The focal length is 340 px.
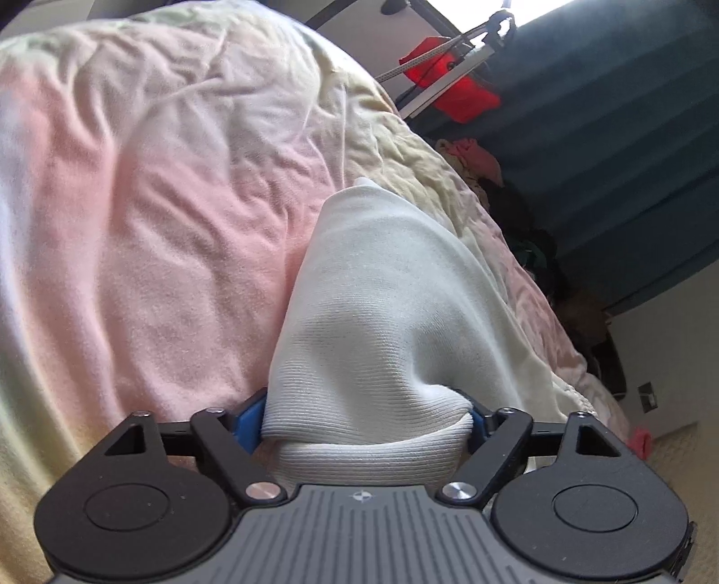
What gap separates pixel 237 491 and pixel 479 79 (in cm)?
131.6

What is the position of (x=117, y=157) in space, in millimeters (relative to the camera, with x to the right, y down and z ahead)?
(-133, -86, 130)

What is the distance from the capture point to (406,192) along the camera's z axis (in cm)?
40.2

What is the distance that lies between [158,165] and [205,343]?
10.6 centimetres

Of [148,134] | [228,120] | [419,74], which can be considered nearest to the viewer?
[148,134]

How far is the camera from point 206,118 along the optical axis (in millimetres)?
189

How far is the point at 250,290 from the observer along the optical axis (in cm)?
17.5

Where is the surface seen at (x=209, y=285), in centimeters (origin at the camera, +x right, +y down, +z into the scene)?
(-7.7, -1.5, 15.6)

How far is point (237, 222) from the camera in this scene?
0.186 m

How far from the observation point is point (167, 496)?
0.053 metres

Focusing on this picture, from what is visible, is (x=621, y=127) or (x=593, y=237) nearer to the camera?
(x=621, y=127)

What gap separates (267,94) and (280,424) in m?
0.277

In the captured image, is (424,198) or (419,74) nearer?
(424,198)

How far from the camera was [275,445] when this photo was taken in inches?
4.61

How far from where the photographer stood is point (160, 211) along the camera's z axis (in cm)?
14.5

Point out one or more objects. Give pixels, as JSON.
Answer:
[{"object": "white knit garment", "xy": [382, 315]}]

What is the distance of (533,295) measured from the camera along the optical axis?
61.5 centimetres

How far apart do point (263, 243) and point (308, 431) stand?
0.125 m
